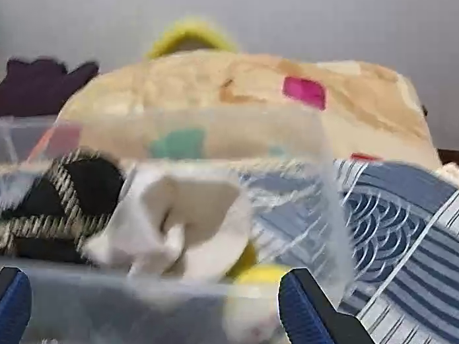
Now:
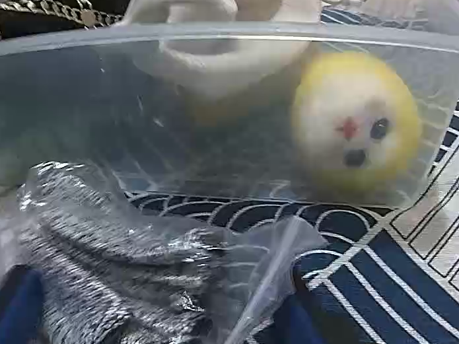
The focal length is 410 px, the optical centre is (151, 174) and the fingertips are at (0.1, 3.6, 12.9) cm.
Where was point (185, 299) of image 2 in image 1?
out of view
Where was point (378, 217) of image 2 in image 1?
out of view
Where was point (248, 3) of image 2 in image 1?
[196, 221]
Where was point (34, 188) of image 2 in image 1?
out of view
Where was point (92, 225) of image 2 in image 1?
out of view
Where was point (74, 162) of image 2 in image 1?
[64, 339]
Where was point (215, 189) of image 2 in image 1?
out of view
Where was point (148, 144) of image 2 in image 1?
[121, 327]
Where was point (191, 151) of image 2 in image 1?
[152, 328]
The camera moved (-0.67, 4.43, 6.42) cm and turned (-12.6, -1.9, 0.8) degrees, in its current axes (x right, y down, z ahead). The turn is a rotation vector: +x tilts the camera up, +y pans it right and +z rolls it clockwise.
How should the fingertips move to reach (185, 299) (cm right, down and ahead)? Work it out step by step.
Same point in image 1: out of view, so can't triangulate
Estimated depth ~ 9.4 cm
Right of the camera = (x - centre x) * depth / focal length = (185 - 151) * 9.4 / 410 = 0.8 cm
Down from the camera = (y - centre y) * depth / focal length = (299 - 174) * 9.4 / 410 = 2.9 cm
Offset = (right, down, depth) - fingertips = (0.8, 2.9, 9.4) - (0.1, 3.6, 12.9) = (0.7, -0.7, -3.5) cm
Would closing now pinch that exact spot? maybe
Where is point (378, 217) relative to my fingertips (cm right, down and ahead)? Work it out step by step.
Same point in image 1: out of view, so can't triangulate
Estimated depth ~ 12.8 cm
Right of the camera ~ 8.0 cm
Down from the camera ~ 1.5 cm
Offset = (right, down, depth) - fingertips = (8.0, 1.5, 12.8) - (0.1, 3.6, 12.9) = (7.9, -2.1, -0.1) cm
Would closing now pinch that exact spot? no
